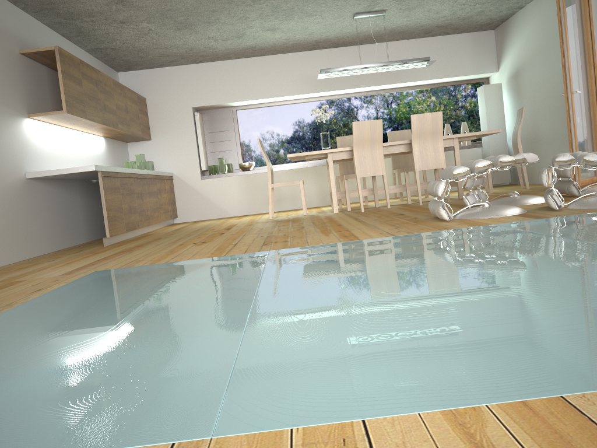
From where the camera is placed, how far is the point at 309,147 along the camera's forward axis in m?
8.62

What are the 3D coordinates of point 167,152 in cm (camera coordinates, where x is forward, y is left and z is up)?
(816, 207, 88)

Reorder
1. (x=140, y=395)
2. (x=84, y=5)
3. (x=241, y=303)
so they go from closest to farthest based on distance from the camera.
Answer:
1. (x=140, y=395)
2. (x=241, y=303)
3. (x=84, y=5)

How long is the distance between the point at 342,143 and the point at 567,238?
5.33m

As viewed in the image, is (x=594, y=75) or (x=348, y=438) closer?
(x=348, y=438)

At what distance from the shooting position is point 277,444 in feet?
2.65

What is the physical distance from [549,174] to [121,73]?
665 centimetres

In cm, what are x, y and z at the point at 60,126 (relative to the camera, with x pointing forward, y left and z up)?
(578, 266, 92)

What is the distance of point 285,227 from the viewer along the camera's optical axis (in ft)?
16.3

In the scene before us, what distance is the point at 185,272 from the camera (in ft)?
9.07

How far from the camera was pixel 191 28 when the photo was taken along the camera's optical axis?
20.9 ft

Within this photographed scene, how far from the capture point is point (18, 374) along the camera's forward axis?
1318 millimetres

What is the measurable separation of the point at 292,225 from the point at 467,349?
3967 millimetres

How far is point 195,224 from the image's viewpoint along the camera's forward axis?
7293mm

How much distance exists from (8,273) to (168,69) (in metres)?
5.13

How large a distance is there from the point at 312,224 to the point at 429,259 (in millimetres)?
2623

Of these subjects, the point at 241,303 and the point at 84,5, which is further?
the point at 84,5

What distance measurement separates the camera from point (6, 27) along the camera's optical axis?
4.84 m

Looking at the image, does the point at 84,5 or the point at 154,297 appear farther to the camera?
the point at 84,5

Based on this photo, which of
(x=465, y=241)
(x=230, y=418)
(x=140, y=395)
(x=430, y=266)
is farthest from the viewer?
(x=465, y=241)

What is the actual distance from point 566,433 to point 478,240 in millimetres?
2012

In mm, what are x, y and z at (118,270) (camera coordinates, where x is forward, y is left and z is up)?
(3141, 1097, -379)

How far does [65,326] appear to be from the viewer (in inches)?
70.6
